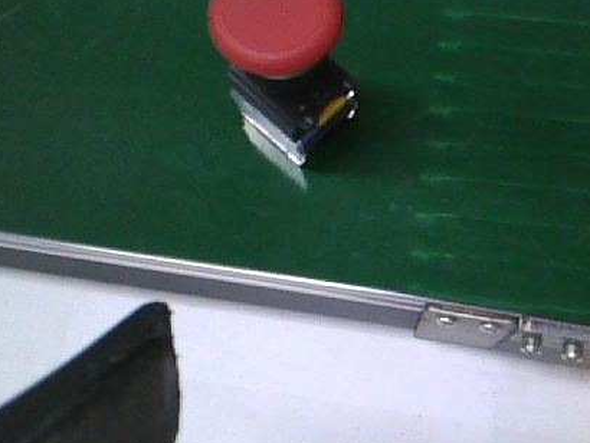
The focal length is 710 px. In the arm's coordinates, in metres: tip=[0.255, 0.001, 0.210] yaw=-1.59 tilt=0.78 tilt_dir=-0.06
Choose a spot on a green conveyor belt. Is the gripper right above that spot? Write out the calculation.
Green conveyor belt: at (528, 161)
Where the gripper would land: (399, 431)
Offset right in the image ≈ 0.049 m
Offset up in the image ≈ 0.091 m
Image right, in the arm's axes = (cos(yaw), sin(yaw)) = (cos(-1.59), sin(-1.59)) = (-0.019, -1.000)
Image up, in the arm's axes = (-sin(yaw), cos(yaw)) = (1.000, -0.019)
Move = offset right × image right + offset up × image up = 0.049 × (-0.019, -1.000) + 0.091 × (1.000, -0.019) = (0.090, -0.051) m
Goal = tip + move = (0.255, 0.001) + (0.090, -0.051) = (0.345, -0.050) m
Length of the move = √(0.090² + (-0.051)²) = 0.103 m
Lined up (within 0.02 m)? 0.103 ≥ 0.02, so no
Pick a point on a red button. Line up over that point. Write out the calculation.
Red button: at (277, 6)
Where the gripper would land: (399, 431)
Offset right in the image ≈ -0.036 m
Offset up in the image ≈ 0.106 m
Image right, in the arm's axes = (cos(yaw), sin(yaw)) = (cos(-1.59), sin(-1.59)) = (-0.019, -1.000)
Image up, in the arm's axes = (-sin(yaw), cos(yaw)) = (1.000, -0.019)
Move = offset right × image right + offset up × image up = -0.036 × (-0.019, -1.000) + 0.106 × (1.000, -0.019) = (0.107, 0.034) m
Goal = tip + move = (0.255, 0.001) + (0.107, 0.034) = (0.362, 0.035) m
Length of the move = √(0.107² + 0.034²) = 0.112 m
Lined up before moving (within 0.02 m)? 0.112 ≥ 0.02, so no
